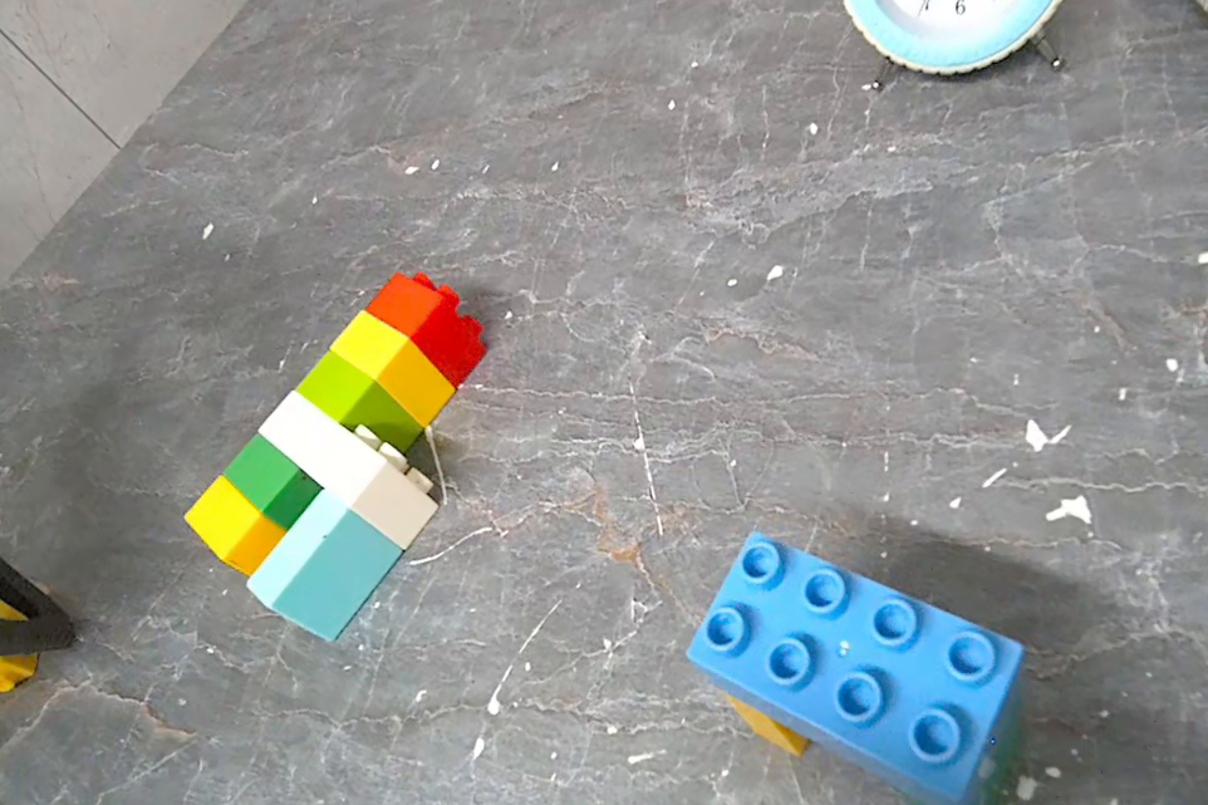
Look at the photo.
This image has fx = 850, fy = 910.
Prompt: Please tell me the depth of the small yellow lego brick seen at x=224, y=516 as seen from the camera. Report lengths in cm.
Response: 29.1 cm

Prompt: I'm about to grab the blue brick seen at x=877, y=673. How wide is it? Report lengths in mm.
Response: 32 mm

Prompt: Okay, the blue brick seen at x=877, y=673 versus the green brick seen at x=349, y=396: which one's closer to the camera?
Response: the blue brick

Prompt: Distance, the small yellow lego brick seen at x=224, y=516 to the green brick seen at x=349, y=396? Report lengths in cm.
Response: 5.7 cm

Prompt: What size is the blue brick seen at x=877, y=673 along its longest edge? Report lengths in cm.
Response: 6.3 cm

